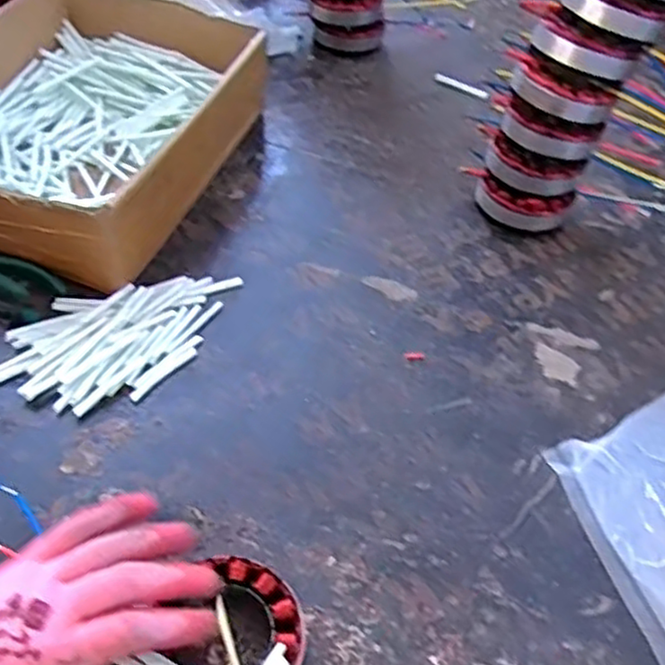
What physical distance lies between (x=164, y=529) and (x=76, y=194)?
36.4 cm

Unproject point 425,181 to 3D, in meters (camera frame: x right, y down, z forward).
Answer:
(0.090, -0.147, 0.707)

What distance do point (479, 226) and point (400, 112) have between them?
0.187 metres

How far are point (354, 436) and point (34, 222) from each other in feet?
0.946

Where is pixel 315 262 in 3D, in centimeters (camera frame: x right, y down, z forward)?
(-1.6, -6.0, 61.2)

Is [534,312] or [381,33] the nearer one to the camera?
[534,312]

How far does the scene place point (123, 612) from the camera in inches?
12.91

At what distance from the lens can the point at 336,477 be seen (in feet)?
1.554

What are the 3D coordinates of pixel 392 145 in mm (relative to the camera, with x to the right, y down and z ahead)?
(60, -193, 743)

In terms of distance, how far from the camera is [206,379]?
516 millimetres

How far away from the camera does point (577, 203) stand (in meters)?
0.684

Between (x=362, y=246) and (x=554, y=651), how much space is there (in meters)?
0.360

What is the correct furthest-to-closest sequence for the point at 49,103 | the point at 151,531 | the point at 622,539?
the point at 49,103 > the point at 622,539 > the point at 151,531

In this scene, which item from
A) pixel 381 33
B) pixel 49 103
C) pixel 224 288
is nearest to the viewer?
pixel 224 288

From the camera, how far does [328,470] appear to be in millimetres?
476

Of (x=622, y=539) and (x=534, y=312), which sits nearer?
(x=622, y=539)

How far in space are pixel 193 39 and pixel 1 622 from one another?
1.976ft

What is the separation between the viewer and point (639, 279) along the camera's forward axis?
24.88 inches

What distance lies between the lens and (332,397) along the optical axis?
0.516 metres

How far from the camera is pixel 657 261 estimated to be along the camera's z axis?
64.9 centimetres

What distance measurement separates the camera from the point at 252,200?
2.178 feet

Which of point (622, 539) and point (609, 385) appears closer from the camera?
point (622, 539)

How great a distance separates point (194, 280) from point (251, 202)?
0.125 metres
